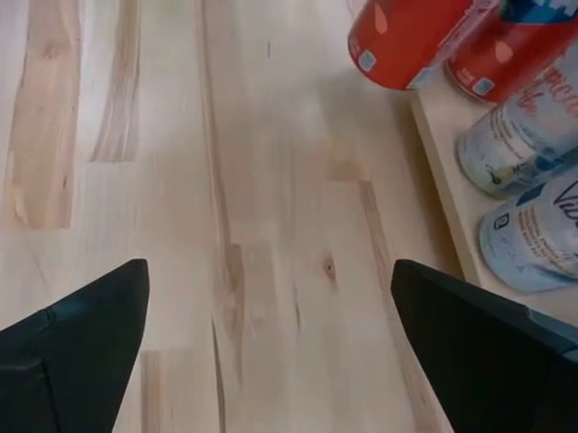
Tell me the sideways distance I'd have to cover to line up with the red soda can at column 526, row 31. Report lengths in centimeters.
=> 16.4 centimeters right.
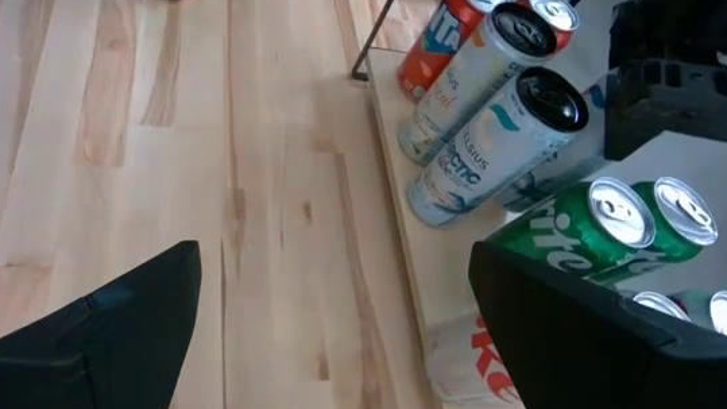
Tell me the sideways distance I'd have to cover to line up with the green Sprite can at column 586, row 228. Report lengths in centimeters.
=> 18.0 centimeters right.
